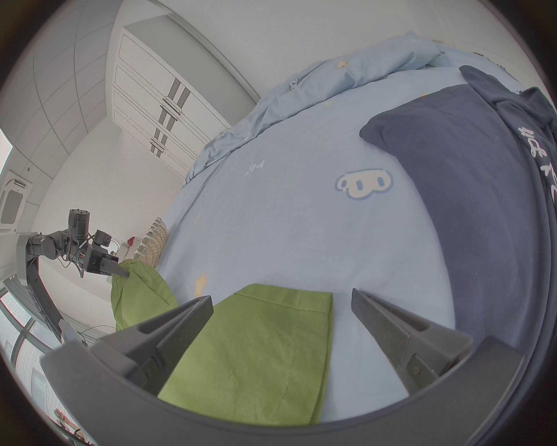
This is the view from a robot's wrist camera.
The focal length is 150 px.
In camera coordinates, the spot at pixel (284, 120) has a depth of 15.3 inches.
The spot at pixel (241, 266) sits 6.4 inches from the camera.
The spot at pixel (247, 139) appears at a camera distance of 19.1 inches.
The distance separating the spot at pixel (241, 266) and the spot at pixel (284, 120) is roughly 16.6 inches.
